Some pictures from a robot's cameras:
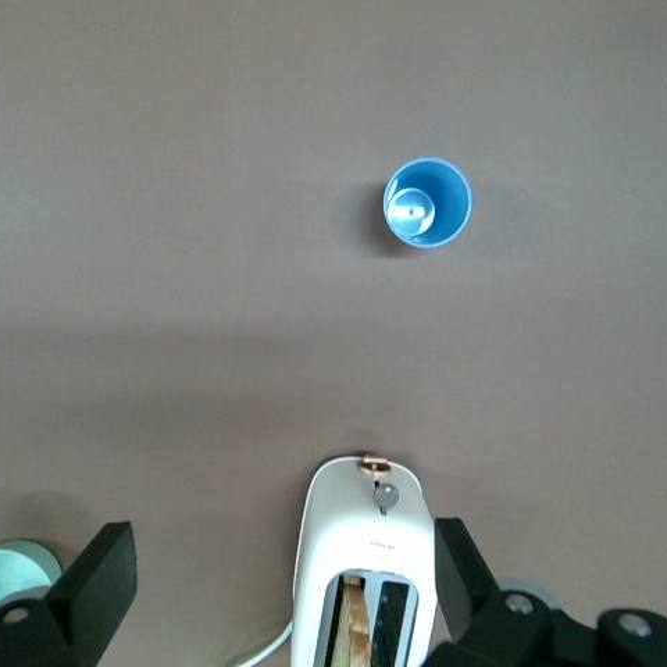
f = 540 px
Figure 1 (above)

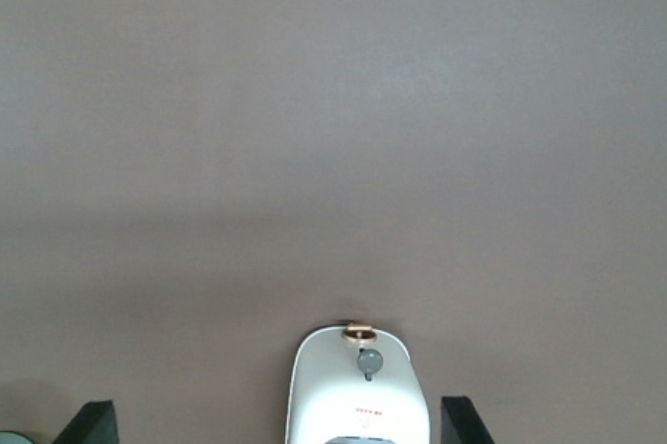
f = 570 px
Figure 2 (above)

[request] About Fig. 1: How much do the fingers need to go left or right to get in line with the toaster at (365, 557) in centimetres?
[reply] Right by 5.6 centimetres.
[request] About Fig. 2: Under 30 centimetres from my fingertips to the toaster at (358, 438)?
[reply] No.
